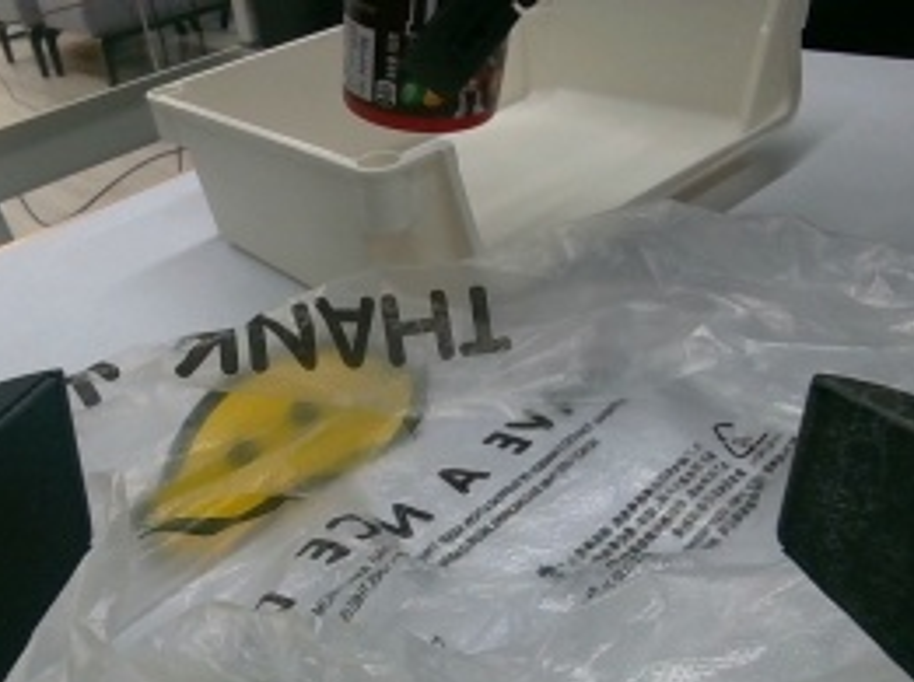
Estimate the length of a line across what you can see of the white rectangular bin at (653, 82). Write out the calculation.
Physical size: about 32.2 cm
Opposite edges: (201, 178), (801, 73)
Size in the image = sqrt((801 - 201)^2 + (178 - 73)^2) = 609 px
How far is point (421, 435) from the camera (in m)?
0.271
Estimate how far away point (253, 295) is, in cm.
36.9
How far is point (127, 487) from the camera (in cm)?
23.1
